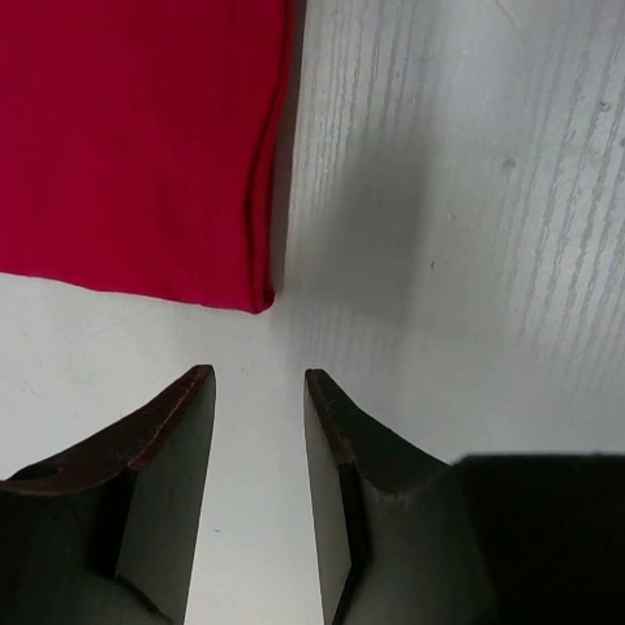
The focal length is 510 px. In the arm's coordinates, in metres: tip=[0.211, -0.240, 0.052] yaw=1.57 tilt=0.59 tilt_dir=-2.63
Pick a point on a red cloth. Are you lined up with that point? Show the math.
Red cloth: at (81, 142)
Where the gripper would land: (294, 331)
Offset right in the image ≈ -0.075 m
Offset up in the image ≈ 0.063 m
Image right, in the arm's axes = (cos(yaw), sin(yaw)) = (cos(1.57), sin(1.57)) = (0.001, 1.000)
Image up, in the arm's axes = (-sin(yaw), cos(yaw)) = (-1.000, 0.001)
Move = offset right * image right + offset up * image up = -0.075 * (0.001, 1.000) + 0.063 * (-1.000, 0.001) = (-0.063, -0.075) m
New position = tip + move = (0.211, -0.240) + (-0.063, -0.075) = (0.148, -0.315) m
Length of the move = sqrt((-0.063)^2 + (-0.075)^2) = 0.098 m
Lined up (within 0.02 m)? 0.098 >= 0.02, so no
